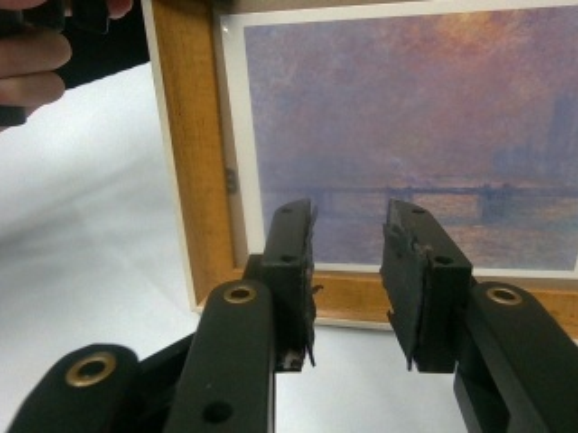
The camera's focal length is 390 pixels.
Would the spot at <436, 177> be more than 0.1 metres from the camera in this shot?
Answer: yes
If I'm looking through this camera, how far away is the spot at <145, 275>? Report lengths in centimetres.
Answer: around 26.5 centimetres
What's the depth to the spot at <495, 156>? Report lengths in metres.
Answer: around 0.179 metres
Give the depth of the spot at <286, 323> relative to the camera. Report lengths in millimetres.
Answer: around 77 millimetres
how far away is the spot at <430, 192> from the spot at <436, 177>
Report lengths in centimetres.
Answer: around 0.8 centimetres
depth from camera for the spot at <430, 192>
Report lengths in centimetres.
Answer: around 19.4 centimetres
